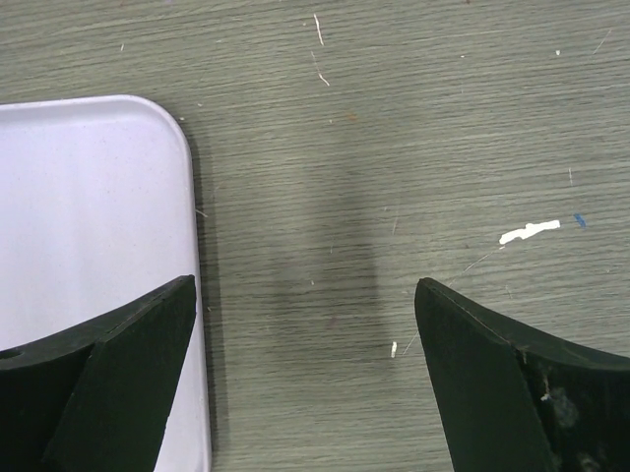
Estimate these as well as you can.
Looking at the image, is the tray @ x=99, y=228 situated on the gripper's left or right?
left
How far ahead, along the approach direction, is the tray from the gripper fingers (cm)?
5.4
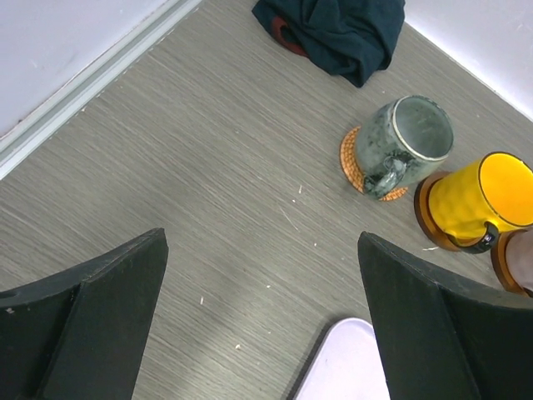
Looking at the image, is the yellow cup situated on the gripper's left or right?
right
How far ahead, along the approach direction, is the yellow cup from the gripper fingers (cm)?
15.3
